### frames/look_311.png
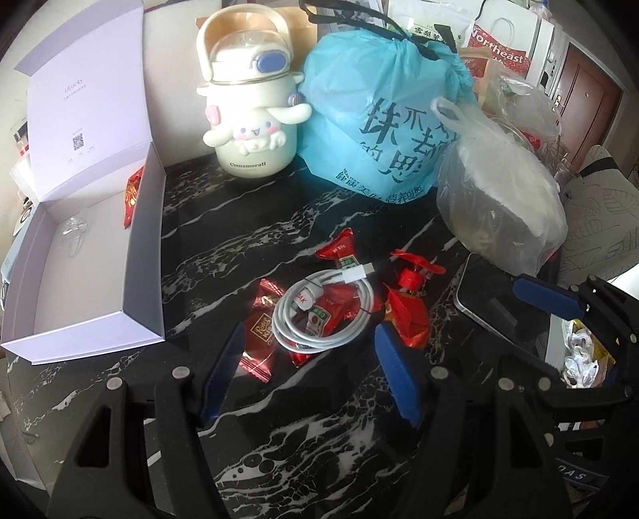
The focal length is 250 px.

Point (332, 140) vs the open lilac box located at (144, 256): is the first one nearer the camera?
No.
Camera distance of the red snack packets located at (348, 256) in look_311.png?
The red snack packets located at (348, 256) in look_311.png appears at a camera distance of 19.8 centimeters.
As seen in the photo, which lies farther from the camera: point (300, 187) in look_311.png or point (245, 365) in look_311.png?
Of point (300, 187) in look_311.png and point (245, 365) in look_311.png, the more remote from the camera is point (300, 187) in look_311.png.
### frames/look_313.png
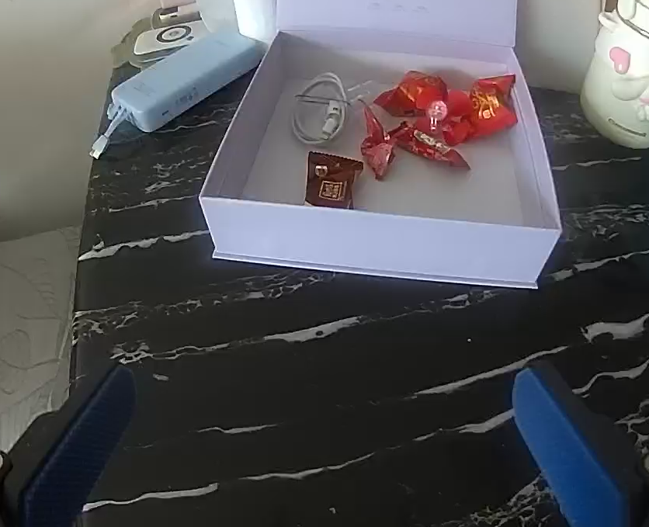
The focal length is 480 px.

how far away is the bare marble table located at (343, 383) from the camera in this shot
The depth at the bare marble table located at (343, 383) is 27.4 centimeters.
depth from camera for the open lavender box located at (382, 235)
Seen from the camera, the open lavender box located at (382, 235) lies at a depth of 28.5 centimeters.
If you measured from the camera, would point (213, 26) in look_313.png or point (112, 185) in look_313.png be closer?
Between point (213, 26) in look_313.png and point (112, 185) in look_313.png, the one that comes first in depth is point (112, 185) in look_313.png.
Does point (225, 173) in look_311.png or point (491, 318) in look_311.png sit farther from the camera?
Seen from the camera, of point (225, 173) in look_311.png and point (491, 318) in look_311.png the further one is point (225, 173) in look_311.png.
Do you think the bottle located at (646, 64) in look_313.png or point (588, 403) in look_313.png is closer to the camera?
Comparing the bottle located at (646, 64) in look_313.png with point (588, 403) in look_313.png, the nearer to the camera is point (588, 403) in look_313.png.
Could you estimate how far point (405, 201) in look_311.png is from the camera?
Measured from the camera, point (405, 201) in look_311.png is 25.9 centimeters away.
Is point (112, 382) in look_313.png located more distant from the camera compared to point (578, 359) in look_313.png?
No.
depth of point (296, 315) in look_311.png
The distance from the camera to point (296, 315) in look_311.png is 15.8 centimeters.
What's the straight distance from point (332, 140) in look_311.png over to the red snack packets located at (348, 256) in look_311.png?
The Euclidean distance from point (332, 140) in look_311.png to the red snack packets located at (348, 256) in look_311.png measures 11.9 centimeters.
